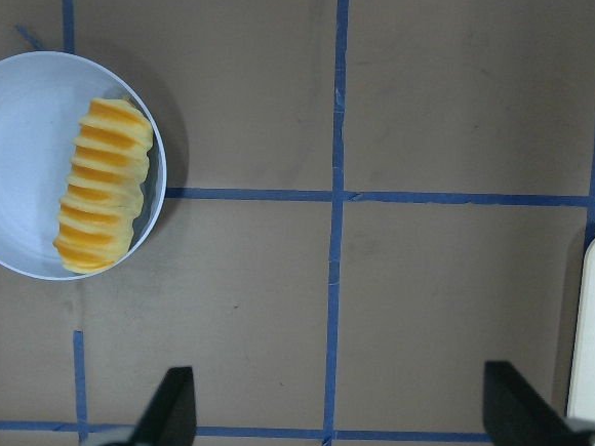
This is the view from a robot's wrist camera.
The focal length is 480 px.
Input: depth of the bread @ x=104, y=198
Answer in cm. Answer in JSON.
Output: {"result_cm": 39.5}
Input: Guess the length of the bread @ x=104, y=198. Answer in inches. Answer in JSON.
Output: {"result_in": 5.8}
